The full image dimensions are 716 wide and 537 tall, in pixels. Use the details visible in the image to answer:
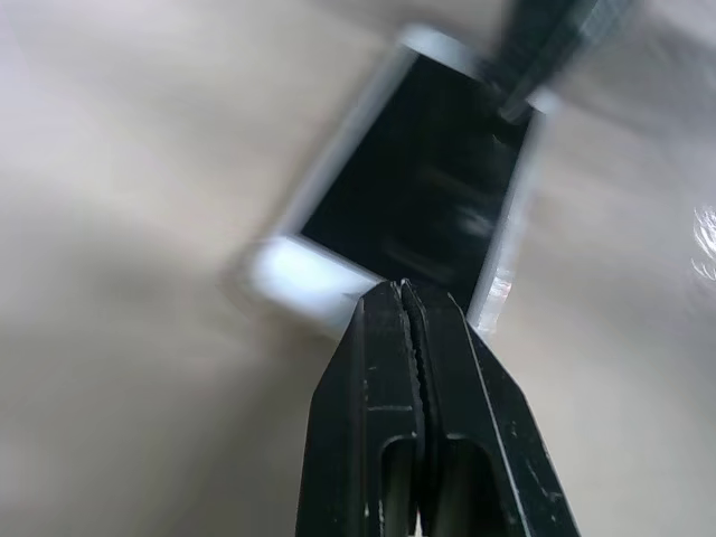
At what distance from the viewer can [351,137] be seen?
0.138 m

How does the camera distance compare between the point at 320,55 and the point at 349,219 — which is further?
the point at 320,55

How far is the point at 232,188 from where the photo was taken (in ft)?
0.390

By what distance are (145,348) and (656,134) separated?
210 millimetres

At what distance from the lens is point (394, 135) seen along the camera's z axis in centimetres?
14.1

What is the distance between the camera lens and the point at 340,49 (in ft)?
0.524

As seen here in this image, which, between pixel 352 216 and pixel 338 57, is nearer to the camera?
pixel 352 216

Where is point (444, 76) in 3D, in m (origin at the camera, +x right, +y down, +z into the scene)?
(0.032, -0.071, 0.161)

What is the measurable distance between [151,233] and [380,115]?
8.0 centimetres

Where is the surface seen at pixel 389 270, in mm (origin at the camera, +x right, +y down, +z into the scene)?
(8, 0, 114)

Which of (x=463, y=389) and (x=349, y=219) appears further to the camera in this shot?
(x=349, y=219)

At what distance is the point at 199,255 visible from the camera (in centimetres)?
10.9

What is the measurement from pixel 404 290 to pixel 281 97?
3.36 inches

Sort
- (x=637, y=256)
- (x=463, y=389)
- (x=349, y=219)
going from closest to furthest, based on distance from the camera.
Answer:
(x=463, y=389) < (x=349, y=219) < (x=637, y=256)

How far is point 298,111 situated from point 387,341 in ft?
0.316

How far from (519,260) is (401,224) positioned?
37mm

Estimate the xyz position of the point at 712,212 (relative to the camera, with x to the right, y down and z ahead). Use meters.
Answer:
(0.136, -0.023, 0.168)

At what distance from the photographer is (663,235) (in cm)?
15.5

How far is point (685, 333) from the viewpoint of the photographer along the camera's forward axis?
134mm

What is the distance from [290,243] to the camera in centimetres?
11.3

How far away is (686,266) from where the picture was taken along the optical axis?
0.491 feet

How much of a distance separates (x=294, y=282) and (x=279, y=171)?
0.036 meters

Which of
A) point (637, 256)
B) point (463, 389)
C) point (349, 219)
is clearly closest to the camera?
point (463, 389)
